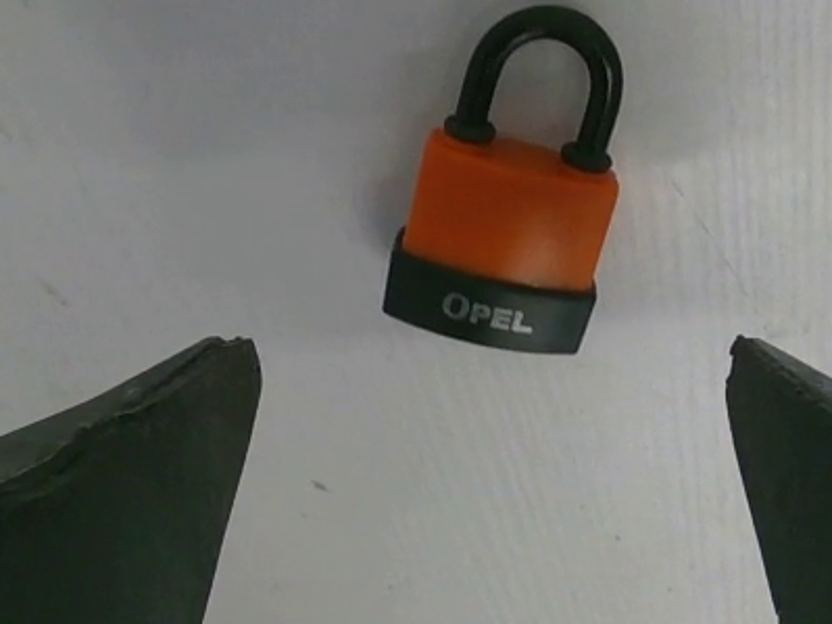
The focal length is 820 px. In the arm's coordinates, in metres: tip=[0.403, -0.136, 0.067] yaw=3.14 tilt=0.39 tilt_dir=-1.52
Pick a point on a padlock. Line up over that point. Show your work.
Padlock: pixel (497, 251)
Going straight down, the gripper lands at: (492, 283)
Offset right in the picture ≈ 0.002 m
Offset up in the picture ≈ 0.008 m
Picture right, in the arm's axes = (cos(yaw), sin(yaw)) = (cos(3.14), sin(3.14)) = (-1.000, 0.002)
Picture up, in the arm's axes = (-sin(yaw), cos(yaw)) = (-0.002, -1.000)
Move = offset right × picture right + offset up × picture up = 0.002 × (-1.000, 0.002) + 0.008 × (-0.002, -1.000) = (-0.002, -0.008) m
Target = tip + move = (0.403, -0.136) + (-0.002, -0.008) = (0.401, -0.144) m
Distance to move = √((-0.002)² + (-0.008)²) = 0.008 m
Already lined up (within 0.02 m)? 0.008 < 0.02, so yes
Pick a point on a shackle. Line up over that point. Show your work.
Shackle: pixel (561, 26)
Going straight down, the gripper lands at: (492, 283)
Offset right in the picture ≈ 0.014 m
Offset up in the picture ≈ 0.051 m
Picture right, in the arm's axes = (cos(yaw), sin(yaw)) = (cos(3.14), sin(3.14)) = (-1.000, 0.002)
Picture up, in the arm's axes = (-sin(yaw), cos(yaw)) = (-0.002, -1.000)
Move = offset right × picture right + offset up × picture up = 0.014 × (-1.000, 0.002) + 0.051 × (-0.002, -1.000) = (-0.014, -0.051) m
Target = tip + move = (0.403, -0.136) + (-0.014, -0.051) = (0.389, -0.187) m
Distance to move = √((-0.014)² + (-0.051)²) = 0.053 m
Already lined up (within 0.02 m)? 0.053 ≥ 0.02, so no
